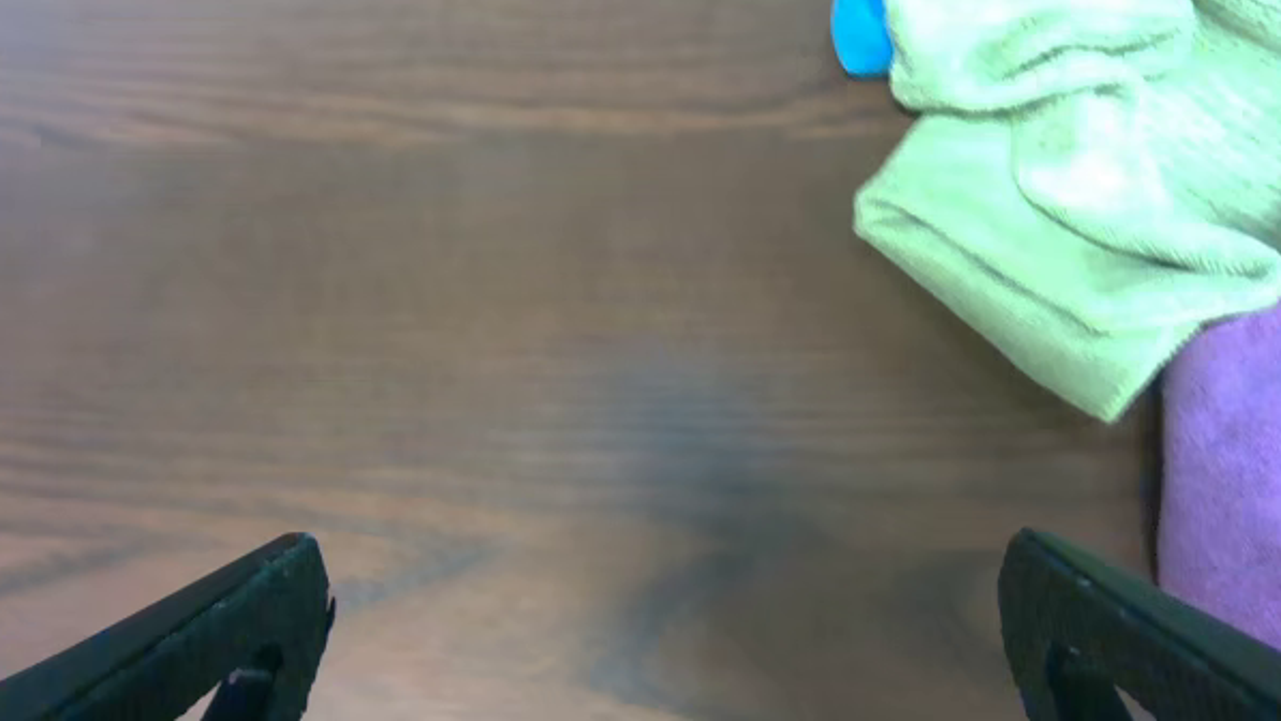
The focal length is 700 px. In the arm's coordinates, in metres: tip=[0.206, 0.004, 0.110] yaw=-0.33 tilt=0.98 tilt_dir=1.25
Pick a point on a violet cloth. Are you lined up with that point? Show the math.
Violet cloth: pixel (1260, 483)
Where the gripper would land if lowered vertically: (664, 678)
Error right in the image: about 0.166 m
Error up in the image: about 0.045 m
Image right, in the arm's axes = (cos(yaw), sin(yaw)) = (cos(-0.33), sin(-0.33)) = (0.946, -0.324)
Image up, in the arm's axes = (-sin(yaw), cos(yaw)) = (0.324, 0.946)
Move = error right * image right + error up * image up = 0.166 * (0.946, -0.324) + 0.045 * (0.324, 0.946) = (0.172, -0.011) m
Goal = tip + move = (0.206, 0.004) + (0.172, -0.011) = (0.378, -0.007) m
Length of the move = sqrt(0.172^2 + (-0.011)^2) = 0.172 m
Lined up (within 0.02 m)? 0.172 >= 0.02, so no
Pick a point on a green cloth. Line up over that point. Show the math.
Green cloth: pixel (1088, 204)
Where the gripper would land if lowered vertically: (664, 678)
Error right in the image: about 0.154 m
Error up in the image: about 0.150 m
Image right, in the arm's axes = (cos(yaw), sin(yaw)) = (cos(-0.33), sin(-0.33)) = (0.946, -0.324)
Image up, in the arm's axes = (-sin(yaw), cos(yaw)) = (0.324, 0.946)
Move = error right * image right + error up * image up = 0.154 * (0.946, -0.324) + 0.150 * (0.324, 0.946) = (0.194, 0.092) m
Goal = tip + move = (0.206, 0.004) + (0.194, 0.092) = (0.400, 0.096) m
Length of the move = sqrt(0.194^2 + 0.092^2) = 0.215 m
Lined up before the move (within 0.02 m)? 0.215 >= 0.02, so no
